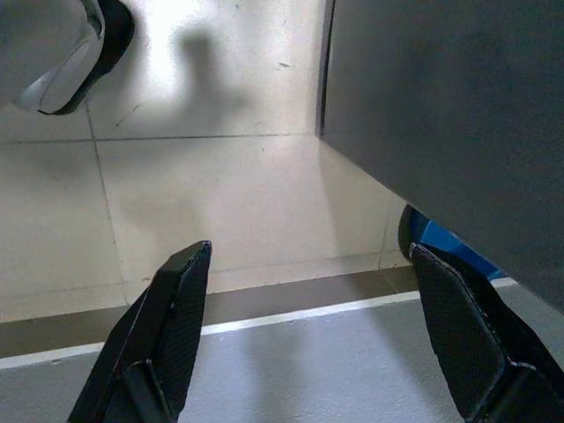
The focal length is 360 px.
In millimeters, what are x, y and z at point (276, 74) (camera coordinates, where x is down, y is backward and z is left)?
(-229, -619, 11)

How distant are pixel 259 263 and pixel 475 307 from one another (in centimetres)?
70.9

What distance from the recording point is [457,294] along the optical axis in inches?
3.40

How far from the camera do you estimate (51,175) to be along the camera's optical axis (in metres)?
0.593

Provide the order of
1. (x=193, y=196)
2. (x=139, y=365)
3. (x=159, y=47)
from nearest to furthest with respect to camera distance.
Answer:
1. (x=139, y=365)
2. (x=159, y=47)
3. (x=193, y=196)

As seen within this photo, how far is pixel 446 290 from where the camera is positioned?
0.092 metres

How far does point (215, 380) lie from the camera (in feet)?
1.991

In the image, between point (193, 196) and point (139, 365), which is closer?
point (139, 365)

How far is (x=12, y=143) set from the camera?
0.562 metres

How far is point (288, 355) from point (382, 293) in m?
0.248

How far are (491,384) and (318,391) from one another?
553mm

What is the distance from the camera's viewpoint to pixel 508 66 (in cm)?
24.9

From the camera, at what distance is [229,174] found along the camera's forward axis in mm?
674

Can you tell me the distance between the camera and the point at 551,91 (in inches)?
8.69

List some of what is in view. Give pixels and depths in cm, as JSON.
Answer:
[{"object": "floor", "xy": [219, 219], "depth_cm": 70.9}]

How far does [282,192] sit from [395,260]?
34.9 centimetres

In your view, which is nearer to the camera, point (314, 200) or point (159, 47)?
point (159, 47)

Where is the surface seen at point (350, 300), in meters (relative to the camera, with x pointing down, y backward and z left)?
(0.199, -0.754, -0.143)
